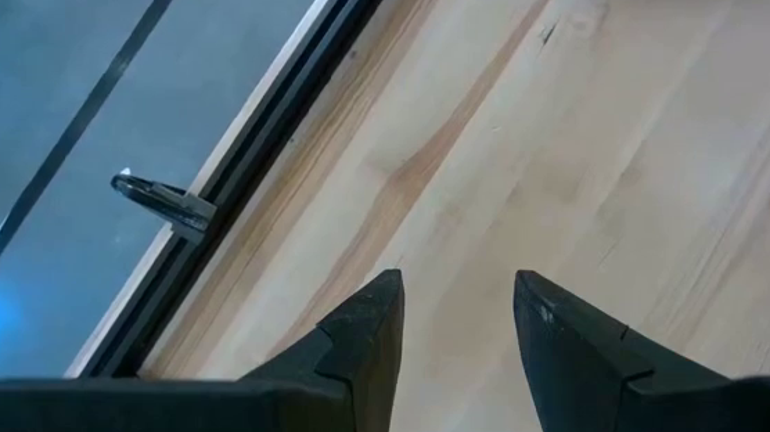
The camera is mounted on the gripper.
Input: Should the end effector go left or right so it's aligned with the black frame rail at pixel (x=117, y=359)?
Output: Left
Input: How far must the end effector move forward until its tips are level with the black frame rail at pixel (x=117, y=359), in cm? A rough figure will do. Don't use digits.
Output: Thirteen centimetres
Input: vertical offset of the black frame rail at pixel (x=117, y=359) from the tool axis in the gripper frame, in cm? A rough figure will do. Don't use digits.
Output: Down: twelve centimetres
